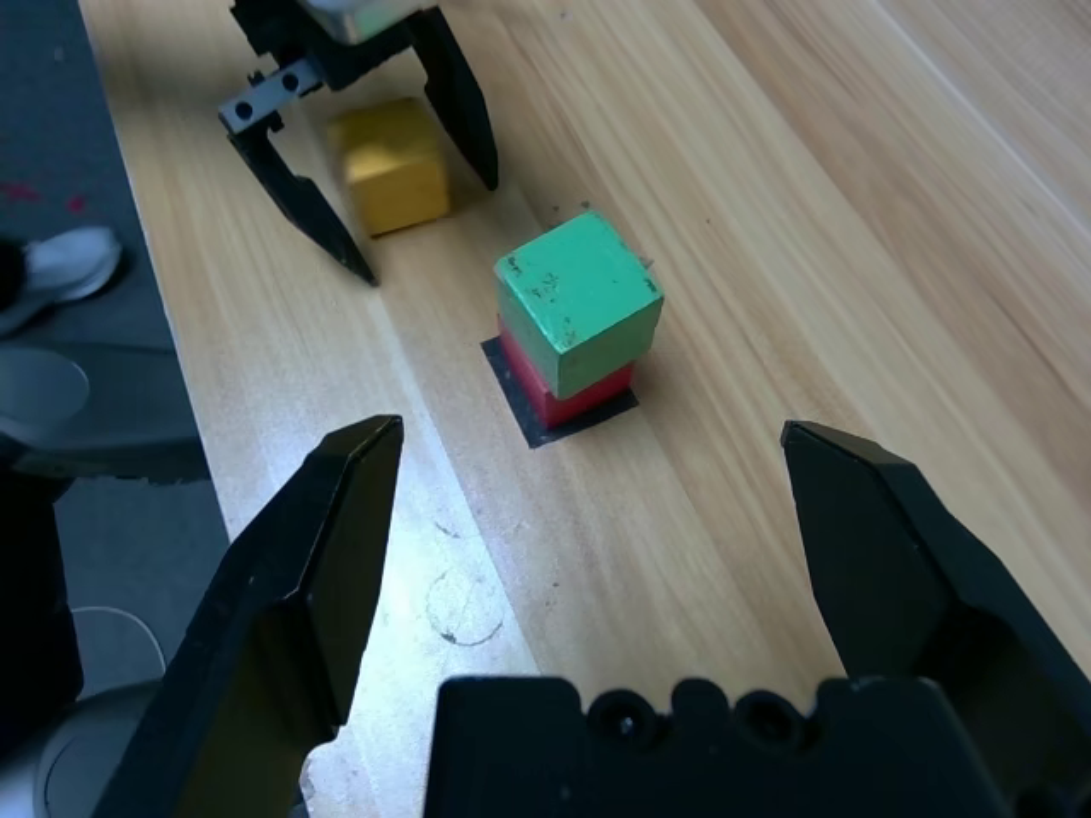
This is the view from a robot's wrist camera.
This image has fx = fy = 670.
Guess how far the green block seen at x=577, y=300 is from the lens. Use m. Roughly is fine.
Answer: 0.21 metres
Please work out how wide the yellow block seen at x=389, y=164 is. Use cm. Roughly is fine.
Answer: 4 centimetres
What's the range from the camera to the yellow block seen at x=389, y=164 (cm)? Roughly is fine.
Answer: 28 centimetres
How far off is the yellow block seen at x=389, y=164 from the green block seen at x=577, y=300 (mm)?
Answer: 119 millimetres
